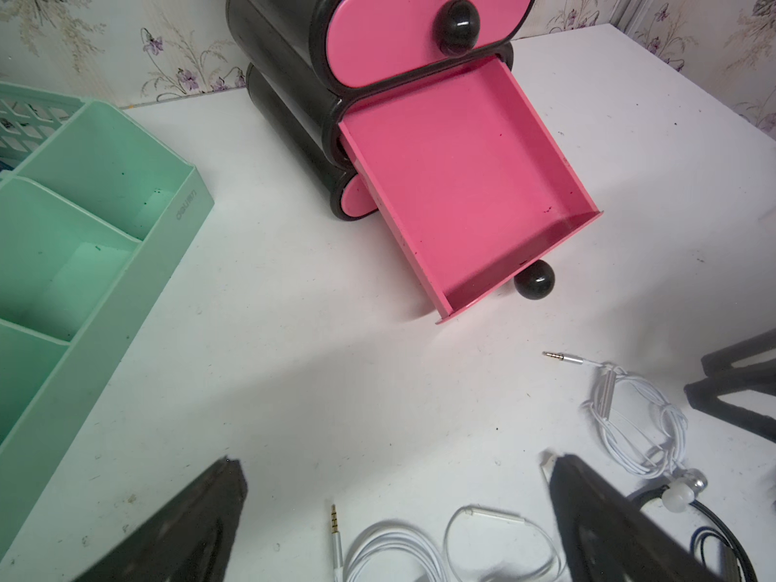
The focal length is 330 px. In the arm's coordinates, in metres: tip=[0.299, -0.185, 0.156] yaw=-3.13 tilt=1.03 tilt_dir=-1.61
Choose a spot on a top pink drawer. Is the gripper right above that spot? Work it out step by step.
Top pink drawer: pixel (380, 35)
Where the gripper would land: (379, 490)
Error right in the image ≈ -0.012 m
Error up in the image ≈ 0.220 m
Image right, in the arm's axes = (cos(yaw), sin(yaw)) = (cos(-3.13), sin(-3.13)) = (-1.000, -0.012)
Image up, in the arm's axes = (-sin(yaw), cos(yaw)) = (0.012, -1.000)
Move = error right × image right + error up × image up = -0.012 × (-1.000, -0.012) + 0.220 × (0.012, -1.000) = (0.015, -0.220) m
New position = tip + move = (0.299, -0.185) + (0.015, -0.220) = (0.314, -0.405) m
Length of the move = √(0.015² + (-0.220)²) = 0.221 m
Lined up (within 0.02 m)? 0.221 ≥ 0.02, so no
